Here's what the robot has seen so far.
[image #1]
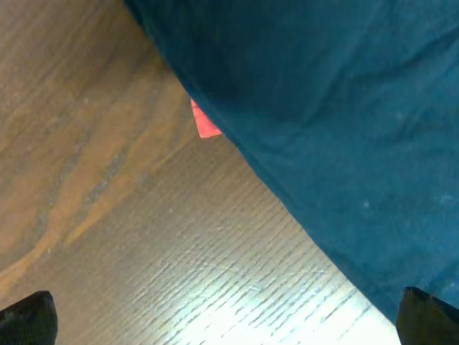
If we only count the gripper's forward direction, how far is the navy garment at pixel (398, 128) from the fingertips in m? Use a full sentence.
For the fingertips to be even with the navy garment at pixel (398, 128), the arm must advance 0.130 metres.
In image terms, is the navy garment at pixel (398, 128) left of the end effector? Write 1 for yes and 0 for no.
0
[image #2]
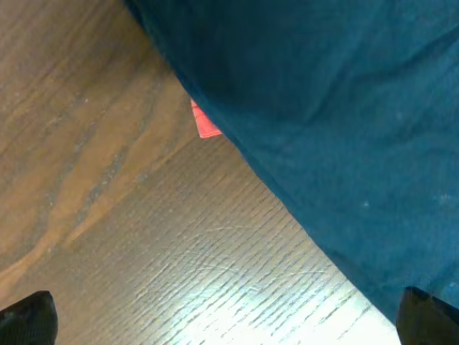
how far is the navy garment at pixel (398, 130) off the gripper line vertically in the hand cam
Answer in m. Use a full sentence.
Aligning the fingers with the navy garment at pixel (398, 130), as seen in the wrist camera, takes a vertical move of 0.019 metres up.
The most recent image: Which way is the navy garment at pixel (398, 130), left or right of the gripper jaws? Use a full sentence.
Compared with the jaws, the navy garment at pixel (398, 130) is off to the right.
